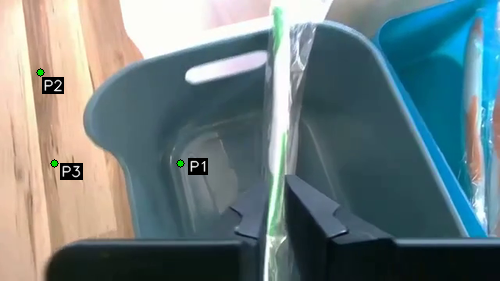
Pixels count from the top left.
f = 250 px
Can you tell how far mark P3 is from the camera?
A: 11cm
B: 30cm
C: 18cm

C

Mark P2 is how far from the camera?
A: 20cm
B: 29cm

A

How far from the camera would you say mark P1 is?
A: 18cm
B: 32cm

A

